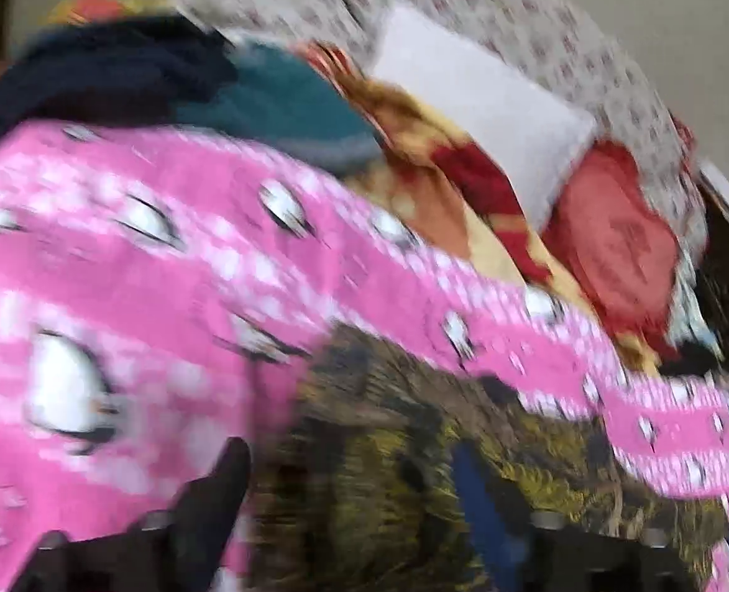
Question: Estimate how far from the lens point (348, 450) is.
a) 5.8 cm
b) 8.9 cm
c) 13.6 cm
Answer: c)

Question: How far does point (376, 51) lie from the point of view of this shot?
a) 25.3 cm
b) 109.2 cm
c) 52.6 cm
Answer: c)

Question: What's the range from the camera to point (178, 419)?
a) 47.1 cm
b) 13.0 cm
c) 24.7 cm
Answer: b)

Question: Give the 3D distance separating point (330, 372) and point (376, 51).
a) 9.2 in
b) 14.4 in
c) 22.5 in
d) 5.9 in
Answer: c)

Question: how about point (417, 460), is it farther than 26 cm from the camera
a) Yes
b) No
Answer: b)

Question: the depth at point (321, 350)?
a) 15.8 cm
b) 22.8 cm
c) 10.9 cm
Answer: a)

